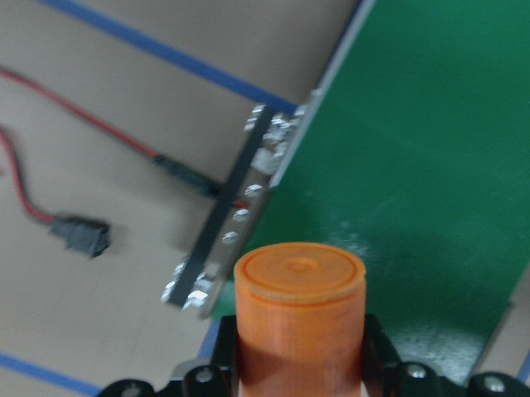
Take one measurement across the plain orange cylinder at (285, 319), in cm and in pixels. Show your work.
Actual size ≈ 4.2 cm
Opposite edges: (237, 319), (363, 319)
Apparent size = 363 - 237 = 126 px
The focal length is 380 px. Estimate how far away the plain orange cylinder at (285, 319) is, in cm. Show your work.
Distance from the camera = focal length · actual size / apparent size = 380 · 4.2 / 126 = 12.7 cm
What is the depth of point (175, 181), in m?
0.273
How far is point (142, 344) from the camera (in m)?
0.284
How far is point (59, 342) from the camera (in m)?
0.281
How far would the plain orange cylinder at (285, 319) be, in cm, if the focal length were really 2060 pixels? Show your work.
Distance from the camera = focal length · actual size / apparent size = 2060 · 4.2 / 126 = 68.7 cm
